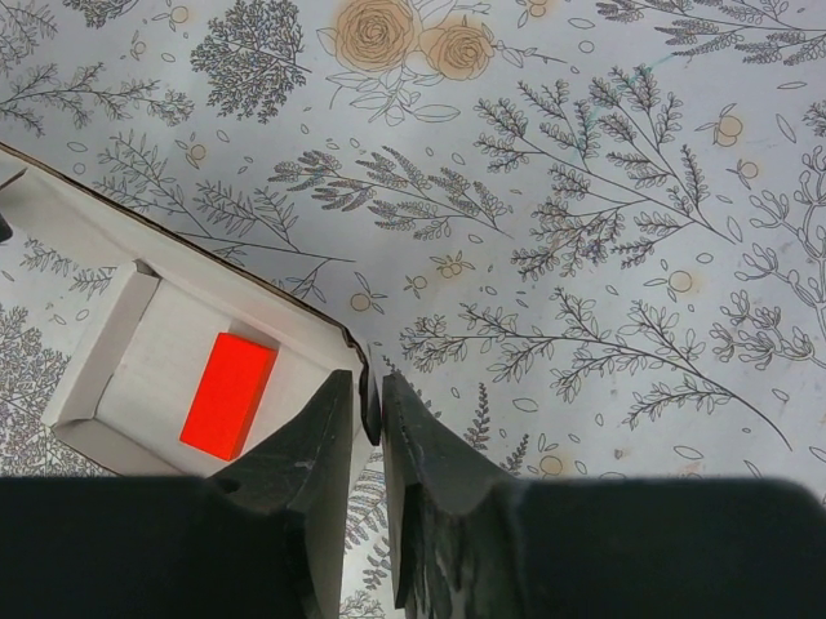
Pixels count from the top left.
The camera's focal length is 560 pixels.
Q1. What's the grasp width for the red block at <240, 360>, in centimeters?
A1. 2.7 cm wide.

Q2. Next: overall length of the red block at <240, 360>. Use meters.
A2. Around 0.051 m, longest side.

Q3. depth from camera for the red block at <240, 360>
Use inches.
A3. Roughly 9.4 in from the viewpoint.

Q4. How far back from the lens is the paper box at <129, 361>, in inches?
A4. The depth is 10.2 in.

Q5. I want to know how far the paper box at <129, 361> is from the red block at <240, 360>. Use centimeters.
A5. Around 6.1 cm.

